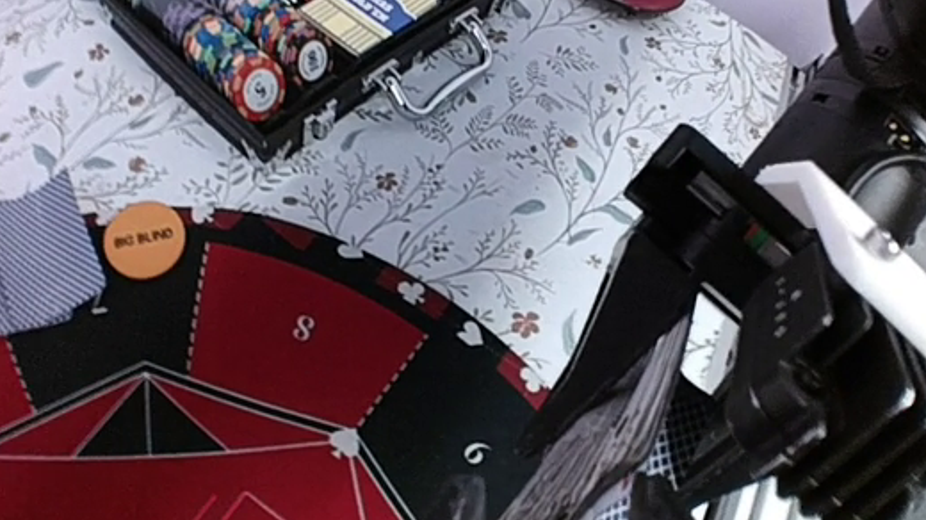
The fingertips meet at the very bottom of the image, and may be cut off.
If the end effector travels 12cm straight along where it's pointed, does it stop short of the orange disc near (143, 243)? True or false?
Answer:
true
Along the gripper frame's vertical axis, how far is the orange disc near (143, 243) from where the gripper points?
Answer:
2in down
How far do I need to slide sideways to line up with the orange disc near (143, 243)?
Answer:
9in to the left
